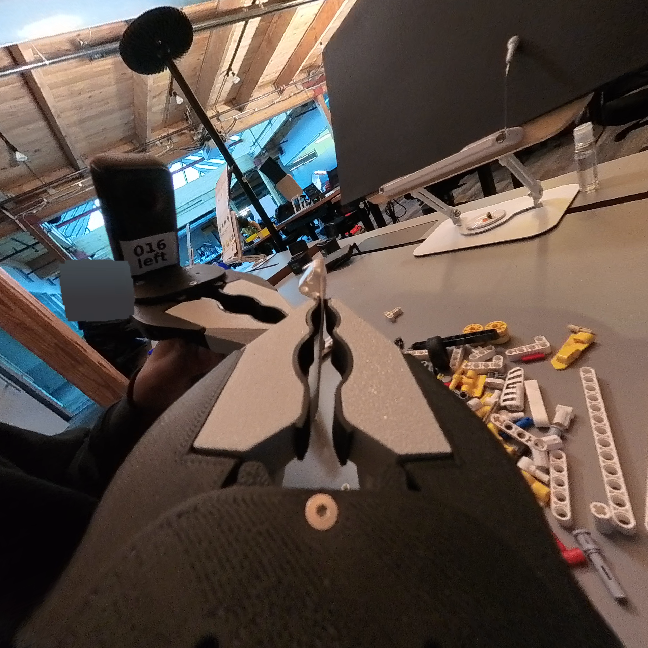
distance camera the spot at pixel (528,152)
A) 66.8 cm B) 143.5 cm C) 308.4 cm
C

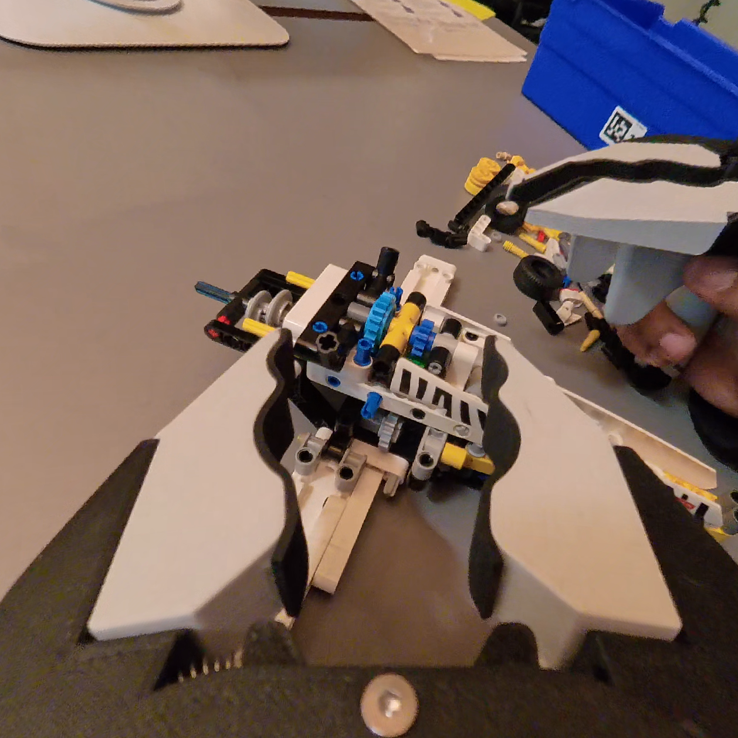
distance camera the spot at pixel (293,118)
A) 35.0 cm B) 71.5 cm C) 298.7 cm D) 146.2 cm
A

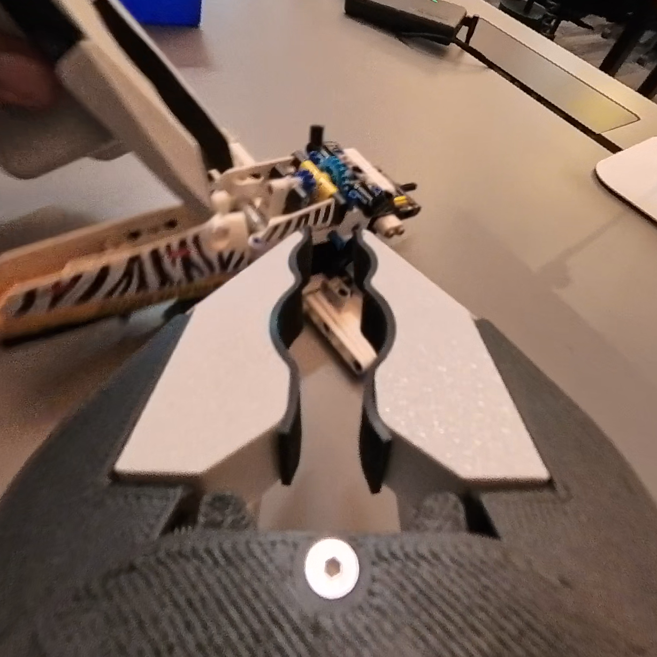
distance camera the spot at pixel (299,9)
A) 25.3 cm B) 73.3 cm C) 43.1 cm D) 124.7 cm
C

